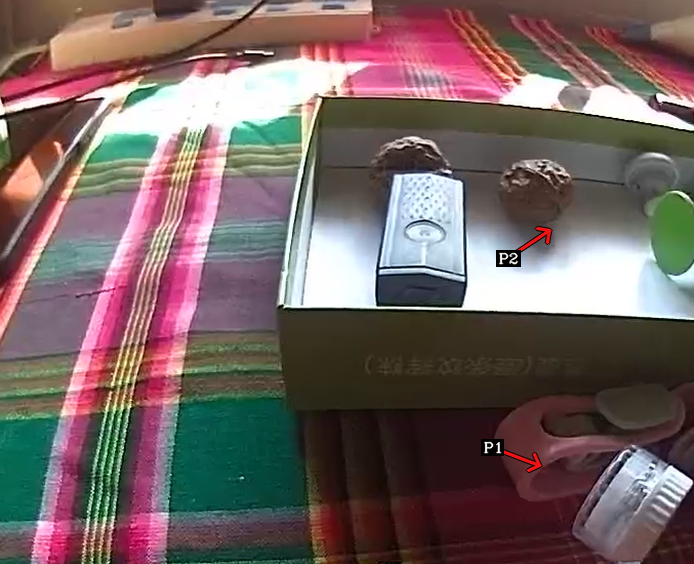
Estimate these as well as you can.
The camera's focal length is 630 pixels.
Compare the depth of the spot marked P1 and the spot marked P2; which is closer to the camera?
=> spot marked P1
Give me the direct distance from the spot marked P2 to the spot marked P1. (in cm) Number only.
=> 13.1
